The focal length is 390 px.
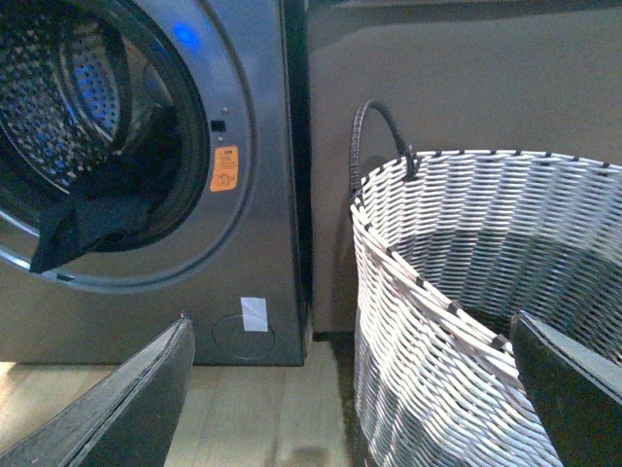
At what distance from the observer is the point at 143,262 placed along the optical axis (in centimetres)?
55.3

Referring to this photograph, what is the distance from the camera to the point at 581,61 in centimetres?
36.2

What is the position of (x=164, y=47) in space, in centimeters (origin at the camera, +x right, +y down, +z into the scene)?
(-14.8, -19.3, 38.7)

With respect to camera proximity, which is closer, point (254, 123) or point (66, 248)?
point (254, 123)

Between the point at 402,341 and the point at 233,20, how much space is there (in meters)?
0.322

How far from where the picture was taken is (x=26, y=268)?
0.577 metres

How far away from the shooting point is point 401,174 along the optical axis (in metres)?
0.443

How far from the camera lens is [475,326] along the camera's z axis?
0.241 metres

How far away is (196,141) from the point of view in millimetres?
450

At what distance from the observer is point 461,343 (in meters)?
0.253

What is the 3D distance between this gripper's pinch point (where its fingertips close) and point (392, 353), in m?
0.237

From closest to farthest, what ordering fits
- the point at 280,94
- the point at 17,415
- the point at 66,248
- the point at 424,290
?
the point at 424,290 < the point at 280,94 < the point at 66,248 < the point at 17,415

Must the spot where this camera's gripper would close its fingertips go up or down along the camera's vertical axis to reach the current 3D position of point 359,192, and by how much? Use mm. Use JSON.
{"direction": "up", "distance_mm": 68}

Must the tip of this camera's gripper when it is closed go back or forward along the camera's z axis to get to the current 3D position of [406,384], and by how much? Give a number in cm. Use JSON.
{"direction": "forward", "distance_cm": 21.8}

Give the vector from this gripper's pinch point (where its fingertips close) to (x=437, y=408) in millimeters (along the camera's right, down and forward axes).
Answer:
(91, 110, 200)

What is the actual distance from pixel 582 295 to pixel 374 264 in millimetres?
386

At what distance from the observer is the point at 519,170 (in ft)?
1.479

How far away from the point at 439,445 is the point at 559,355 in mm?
284

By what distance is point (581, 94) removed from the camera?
387mm

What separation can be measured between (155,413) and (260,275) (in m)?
0.464

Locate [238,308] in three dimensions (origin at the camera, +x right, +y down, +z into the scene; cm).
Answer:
(-10.9, 10.5, 57.6)

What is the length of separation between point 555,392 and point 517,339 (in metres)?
0.015

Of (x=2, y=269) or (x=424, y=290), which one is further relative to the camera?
(x=2, y=269)

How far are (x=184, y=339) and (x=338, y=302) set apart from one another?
50.2 cm

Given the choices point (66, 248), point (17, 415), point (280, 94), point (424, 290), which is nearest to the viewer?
point (424, 290)

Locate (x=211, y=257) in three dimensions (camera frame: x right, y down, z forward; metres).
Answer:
(-0.139, 0.026, 0.536)

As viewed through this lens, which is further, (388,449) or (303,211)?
(303,211)
